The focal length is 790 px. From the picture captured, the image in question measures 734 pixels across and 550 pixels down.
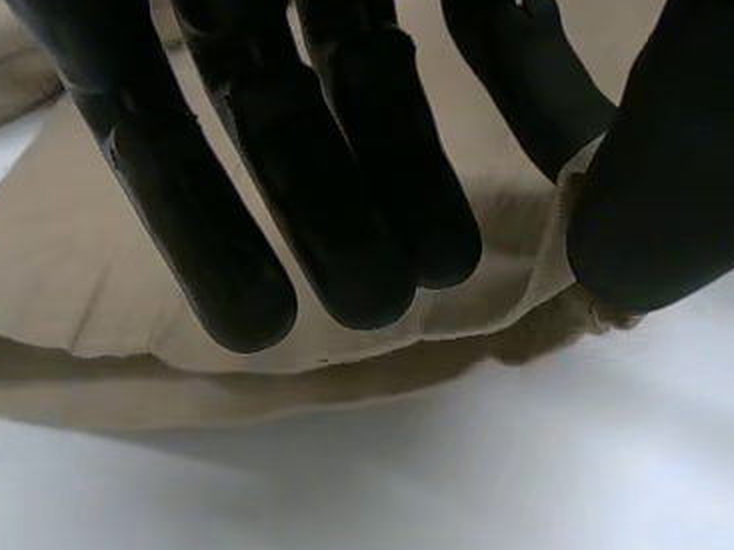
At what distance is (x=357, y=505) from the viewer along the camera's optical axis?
242mm

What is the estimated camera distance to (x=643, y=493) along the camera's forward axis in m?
0.227

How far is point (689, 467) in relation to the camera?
22.9cm

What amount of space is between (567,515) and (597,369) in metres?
0.051

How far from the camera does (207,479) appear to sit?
25.5cm

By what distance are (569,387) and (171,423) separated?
13.2cm

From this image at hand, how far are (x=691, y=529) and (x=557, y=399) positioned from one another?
0.189ft

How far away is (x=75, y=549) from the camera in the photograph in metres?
0.249

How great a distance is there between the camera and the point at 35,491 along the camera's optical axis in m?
0.263

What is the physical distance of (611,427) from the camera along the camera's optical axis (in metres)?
0.241

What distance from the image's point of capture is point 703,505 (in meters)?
0.222

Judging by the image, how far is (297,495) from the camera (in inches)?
9.71

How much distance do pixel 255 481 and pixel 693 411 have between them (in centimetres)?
14.2

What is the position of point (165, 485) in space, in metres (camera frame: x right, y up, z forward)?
(-0.064, -0.068, 0.256)

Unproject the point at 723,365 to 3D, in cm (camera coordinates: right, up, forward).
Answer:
(11.7, -2.9, 24.6)

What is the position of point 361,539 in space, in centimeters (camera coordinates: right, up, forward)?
(-0.2, -8.0, 23.5)
